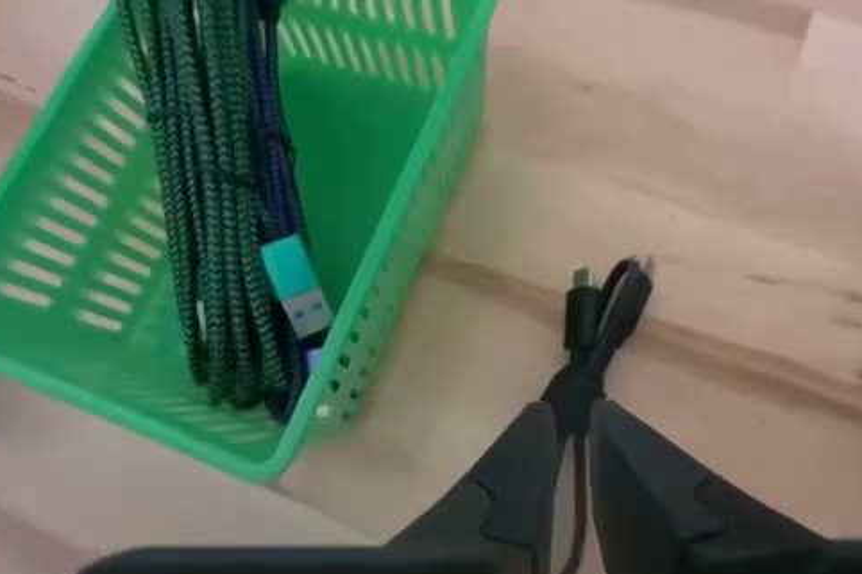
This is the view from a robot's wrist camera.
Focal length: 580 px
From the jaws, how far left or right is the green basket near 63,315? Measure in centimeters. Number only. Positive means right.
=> -15.1
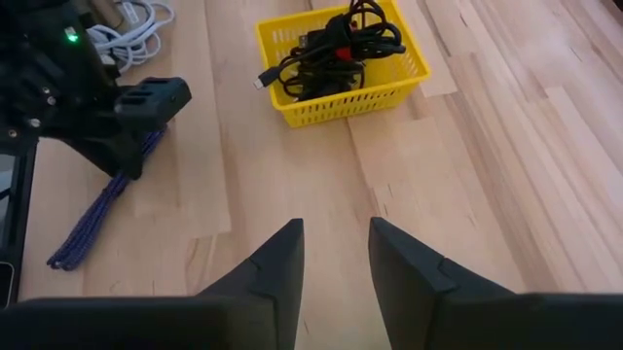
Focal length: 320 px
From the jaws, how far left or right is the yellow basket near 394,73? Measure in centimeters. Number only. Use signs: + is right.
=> 8.1
